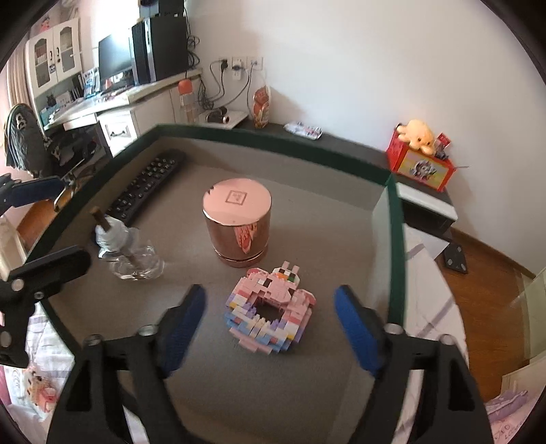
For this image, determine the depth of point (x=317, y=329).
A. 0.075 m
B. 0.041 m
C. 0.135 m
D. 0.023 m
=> C
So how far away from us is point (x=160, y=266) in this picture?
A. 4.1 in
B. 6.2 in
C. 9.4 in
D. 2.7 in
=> B
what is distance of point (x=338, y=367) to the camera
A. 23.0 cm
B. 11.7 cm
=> B
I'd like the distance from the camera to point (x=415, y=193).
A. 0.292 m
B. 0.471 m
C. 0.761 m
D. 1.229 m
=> C
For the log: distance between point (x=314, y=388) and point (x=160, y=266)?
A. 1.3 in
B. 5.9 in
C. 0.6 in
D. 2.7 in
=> B
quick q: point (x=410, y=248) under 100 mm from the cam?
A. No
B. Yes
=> A
